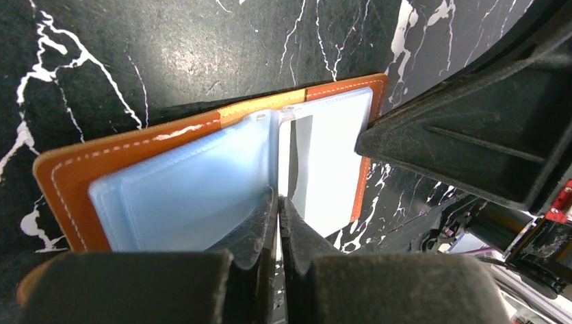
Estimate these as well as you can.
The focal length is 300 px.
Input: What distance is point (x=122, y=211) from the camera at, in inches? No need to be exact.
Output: 4 inches from the camera.
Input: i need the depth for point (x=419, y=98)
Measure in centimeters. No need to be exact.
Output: It's 15 centimeters away.
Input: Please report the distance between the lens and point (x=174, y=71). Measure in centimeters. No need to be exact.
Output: Maybe 10 centimeters.
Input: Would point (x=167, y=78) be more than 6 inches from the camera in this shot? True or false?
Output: False
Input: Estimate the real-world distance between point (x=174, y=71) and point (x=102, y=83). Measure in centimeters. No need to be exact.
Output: Approximately 2 centimeters.
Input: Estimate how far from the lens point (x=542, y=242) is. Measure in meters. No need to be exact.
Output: Close to 0.35 meters.
